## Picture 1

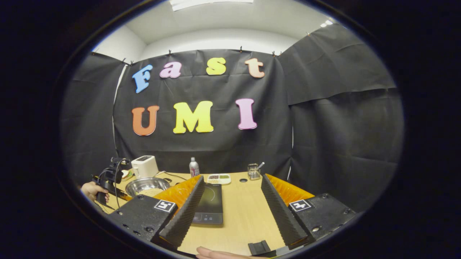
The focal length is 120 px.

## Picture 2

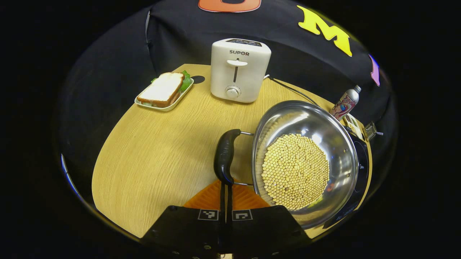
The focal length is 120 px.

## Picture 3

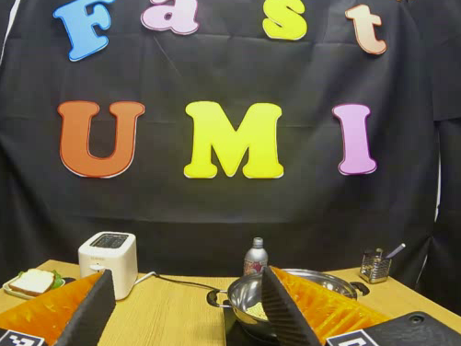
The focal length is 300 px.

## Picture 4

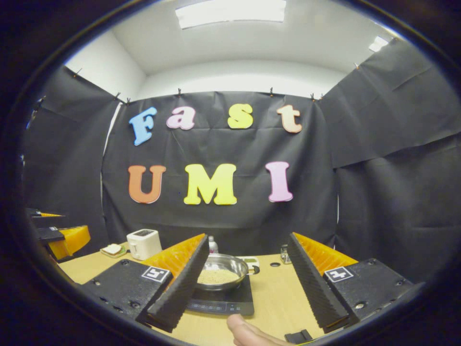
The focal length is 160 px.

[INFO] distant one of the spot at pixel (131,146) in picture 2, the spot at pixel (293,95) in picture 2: the spot at pixel (293,95) in picture 2
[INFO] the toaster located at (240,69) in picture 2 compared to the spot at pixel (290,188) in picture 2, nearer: the spot at pixel (290,188) in picture 2
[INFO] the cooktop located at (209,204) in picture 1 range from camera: 40 cm
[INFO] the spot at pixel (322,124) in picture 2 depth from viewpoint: 20 cm
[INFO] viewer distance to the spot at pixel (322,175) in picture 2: 17 cm
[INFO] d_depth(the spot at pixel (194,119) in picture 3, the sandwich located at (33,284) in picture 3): 39 cm
